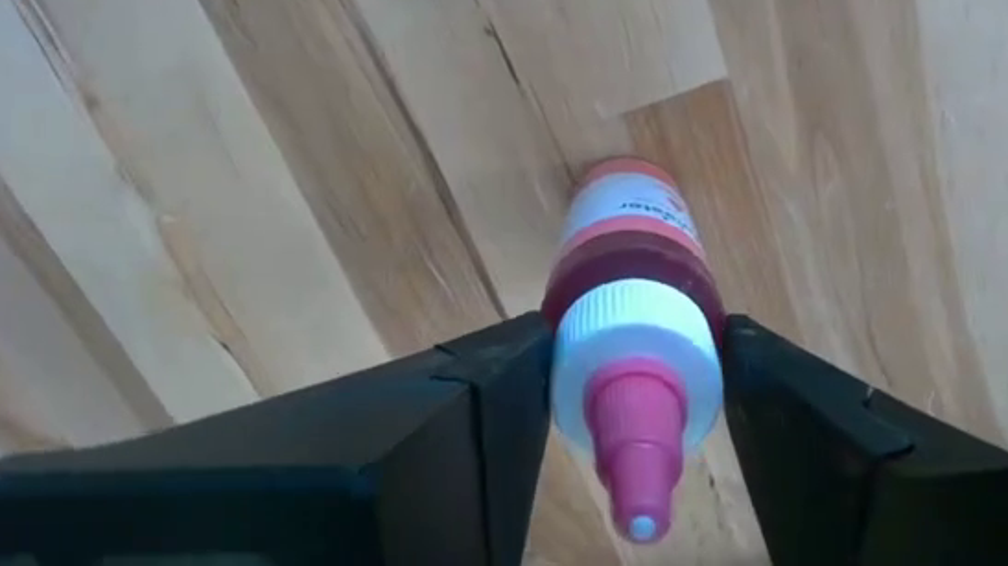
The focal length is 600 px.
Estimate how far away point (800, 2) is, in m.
0.16
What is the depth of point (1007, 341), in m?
0.19
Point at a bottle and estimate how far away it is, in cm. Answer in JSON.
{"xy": [634, 310], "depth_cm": 8.9}
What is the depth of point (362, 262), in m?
0.18
